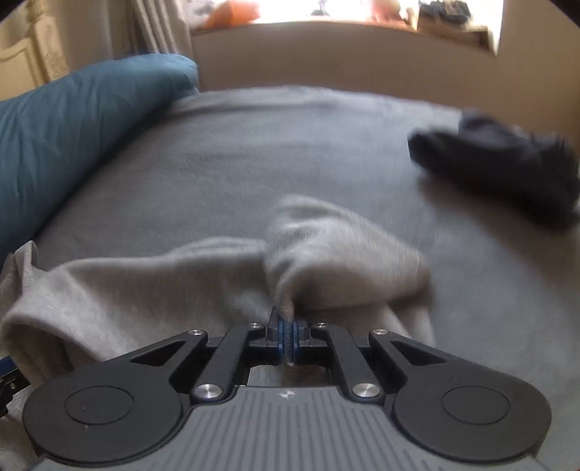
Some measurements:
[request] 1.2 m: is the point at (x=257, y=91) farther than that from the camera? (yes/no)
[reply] No
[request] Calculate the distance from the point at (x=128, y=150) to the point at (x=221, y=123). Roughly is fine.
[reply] The Euclidean distance from the point at (x=128, y=150) to the point at (x=221, y=123) measures 0.18 m.
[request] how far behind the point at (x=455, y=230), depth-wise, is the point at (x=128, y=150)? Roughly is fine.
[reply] The distance from the camera to the point at (x=128, y=150) exceeds that to the point at (x=455, y=230) by 0.17 m.
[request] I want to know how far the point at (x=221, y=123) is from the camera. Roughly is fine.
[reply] The estimated depth of the point at (x=221, y=123) from the camera is 0.42 m.
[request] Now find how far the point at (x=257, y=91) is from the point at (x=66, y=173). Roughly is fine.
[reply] The distance of the point at (x=66, y=173) from the point at (x=257, y=91) is about 0.40 m.
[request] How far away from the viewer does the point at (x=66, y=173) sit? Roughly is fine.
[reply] The point at (x=66, y=173) has a depth from the camera of 0.28 m.
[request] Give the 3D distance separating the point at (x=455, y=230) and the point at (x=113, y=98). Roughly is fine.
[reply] The vector from the point at (x=455, y=230) to the point at (x=113, y=98) has a length of 0.52 m.
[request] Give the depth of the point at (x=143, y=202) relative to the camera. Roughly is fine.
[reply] The distance from the camera to the point at (x=143, y=202) comes out to 0.30 m.
